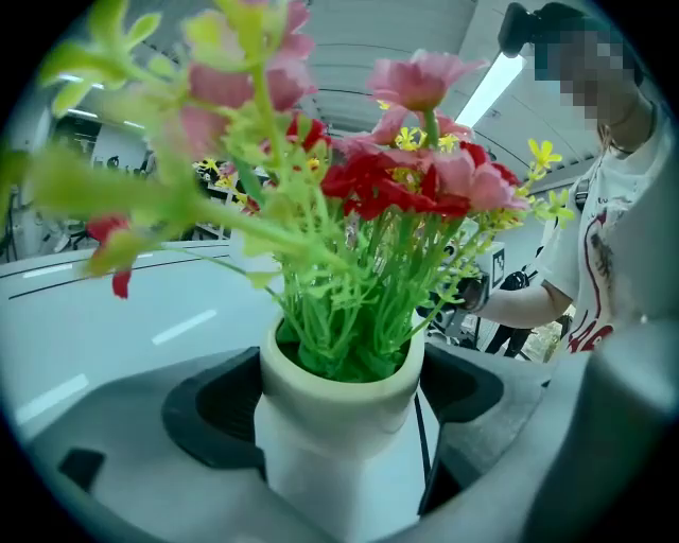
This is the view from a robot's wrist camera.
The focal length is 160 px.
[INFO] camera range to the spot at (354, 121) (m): 2.3
